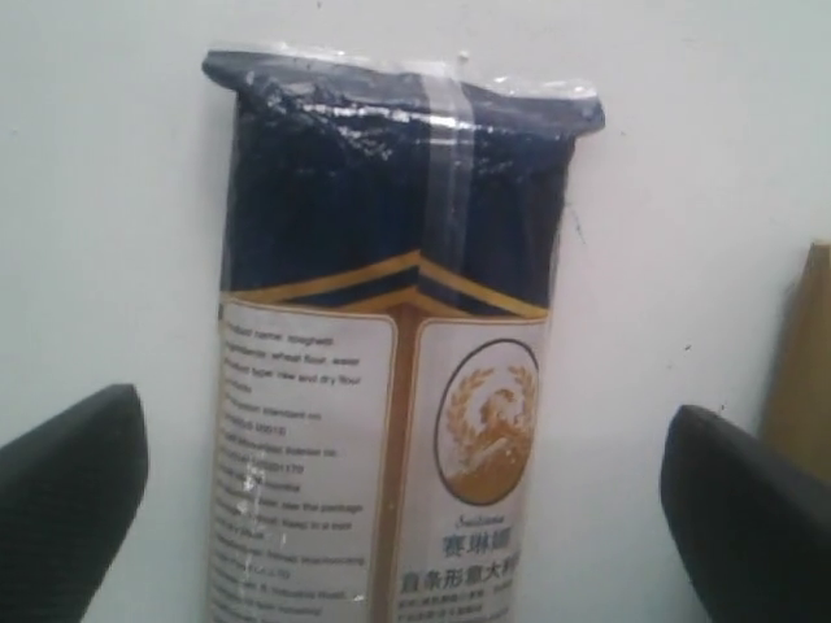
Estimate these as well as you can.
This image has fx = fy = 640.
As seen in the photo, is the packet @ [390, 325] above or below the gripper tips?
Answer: above
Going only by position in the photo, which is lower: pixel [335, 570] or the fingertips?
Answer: pixel [335, 570]
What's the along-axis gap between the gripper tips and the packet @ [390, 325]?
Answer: 3.1 cm
